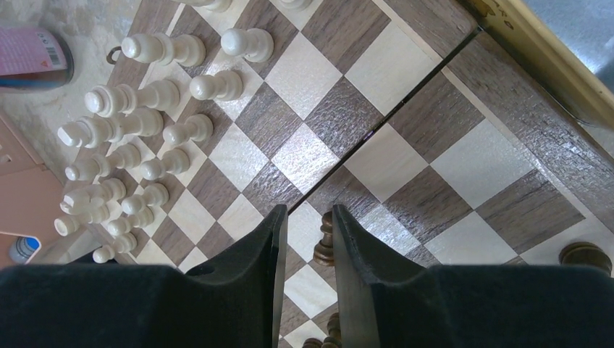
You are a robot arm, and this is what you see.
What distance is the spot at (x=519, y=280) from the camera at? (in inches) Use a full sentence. The distance between the lens and the spot at (x=519, y=280) is 1.3 in.
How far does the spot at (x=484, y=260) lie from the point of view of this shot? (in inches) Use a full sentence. From the lens, the spot at (x=484, y=260) is about 6.0 in away.
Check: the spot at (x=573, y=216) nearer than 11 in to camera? Yes
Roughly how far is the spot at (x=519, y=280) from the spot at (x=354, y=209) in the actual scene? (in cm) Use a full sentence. A straight line from the spot at (x=519, y=280) to the spot at (x=354, y=209) would be 13.4 cm long.
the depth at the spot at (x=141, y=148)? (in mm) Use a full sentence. The estimated depth of the spot at (x=141, y=148) from the camera is 209 mm.
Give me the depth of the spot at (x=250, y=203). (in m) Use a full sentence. Seen from the camera, the spot at (x=250, y=203) lies at a depth of 0.190 m.
